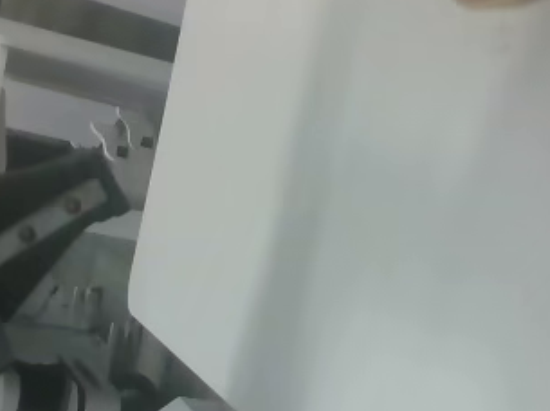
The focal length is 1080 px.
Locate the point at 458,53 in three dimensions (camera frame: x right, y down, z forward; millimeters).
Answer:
(78, -65, 472)

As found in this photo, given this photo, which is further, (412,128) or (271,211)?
(271,211)

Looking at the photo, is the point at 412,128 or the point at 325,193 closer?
the point at 412,128

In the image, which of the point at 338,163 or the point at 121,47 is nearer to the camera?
the point at 338,163

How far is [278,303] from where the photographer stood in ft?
1.903

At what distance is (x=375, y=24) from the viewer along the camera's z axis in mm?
558

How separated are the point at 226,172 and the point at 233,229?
5.3 cm

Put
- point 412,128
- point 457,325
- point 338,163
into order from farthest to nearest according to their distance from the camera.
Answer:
point 338,163
point 412,128
point 457,325

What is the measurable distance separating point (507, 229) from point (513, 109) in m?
0.050

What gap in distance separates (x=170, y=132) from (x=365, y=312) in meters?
0.410

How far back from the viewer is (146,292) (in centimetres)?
80.8

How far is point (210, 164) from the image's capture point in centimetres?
74.7

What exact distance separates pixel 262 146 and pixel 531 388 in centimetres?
33.1

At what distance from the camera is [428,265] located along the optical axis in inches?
17.67

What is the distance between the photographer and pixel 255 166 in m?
0.665

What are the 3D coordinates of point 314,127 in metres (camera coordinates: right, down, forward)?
(0.022, -0.042, 0.596)

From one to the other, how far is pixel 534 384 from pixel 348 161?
207mm

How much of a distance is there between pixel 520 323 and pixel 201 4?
0.549 m

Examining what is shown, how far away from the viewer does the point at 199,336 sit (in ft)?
2.236

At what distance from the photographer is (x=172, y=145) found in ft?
2.787

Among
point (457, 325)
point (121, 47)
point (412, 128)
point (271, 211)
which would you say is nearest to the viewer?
point (457, 325)

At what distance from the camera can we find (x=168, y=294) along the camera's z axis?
762 millimetres

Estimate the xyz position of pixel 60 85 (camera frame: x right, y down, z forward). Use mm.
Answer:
(-535, -297, 2756)
